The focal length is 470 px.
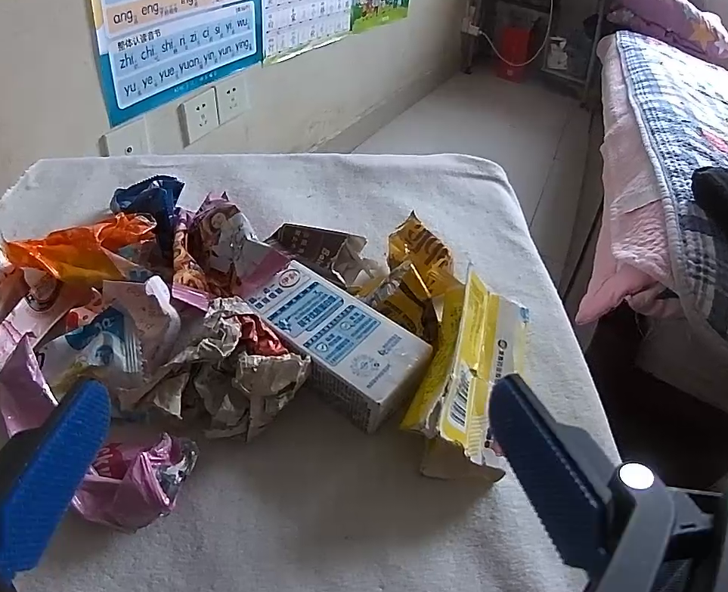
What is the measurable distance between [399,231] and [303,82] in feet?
2.816

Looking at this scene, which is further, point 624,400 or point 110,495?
point 624,400

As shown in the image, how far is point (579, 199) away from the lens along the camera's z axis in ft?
4.161

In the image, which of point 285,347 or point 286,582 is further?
point 285,347

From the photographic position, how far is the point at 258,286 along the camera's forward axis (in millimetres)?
273

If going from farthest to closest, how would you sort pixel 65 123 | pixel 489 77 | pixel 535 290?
1. pixel 489 77
2. pixel 65 123
3. pixel 535 290

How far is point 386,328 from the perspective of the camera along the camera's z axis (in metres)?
0.268

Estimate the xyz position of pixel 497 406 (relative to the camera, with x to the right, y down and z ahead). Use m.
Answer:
(0.033, 0.027, 0.108)

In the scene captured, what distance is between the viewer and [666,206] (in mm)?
406

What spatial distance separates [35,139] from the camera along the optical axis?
50.9 cm

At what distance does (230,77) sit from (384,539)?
0.858 meters

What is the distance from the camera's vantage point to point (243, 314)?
0.777 ft

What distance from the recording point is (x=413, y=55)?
1.571 m

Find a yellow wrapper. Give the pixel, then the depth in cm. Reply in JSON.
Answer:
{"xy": [469, 371], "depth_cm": 24.5}

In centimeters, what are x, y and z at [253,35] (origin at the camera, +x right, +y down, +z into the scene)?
(-21.2, -52.4, 81.5)

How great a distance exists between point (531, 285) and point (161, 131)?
0.671 metres

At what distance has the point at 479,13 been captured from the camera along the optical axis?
6.427 ft

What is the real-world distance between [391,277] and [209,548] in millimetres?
199

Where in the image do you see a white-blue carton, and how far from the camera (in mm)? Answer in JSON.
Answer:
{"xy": [339, 339], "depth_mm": 259}

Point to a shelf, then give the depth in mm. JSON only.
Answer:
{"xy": [536, 1], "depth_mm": 1896}

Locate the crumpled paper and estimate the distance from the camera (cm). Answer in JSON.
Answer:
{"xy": [227, 371], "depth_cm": 23.3}
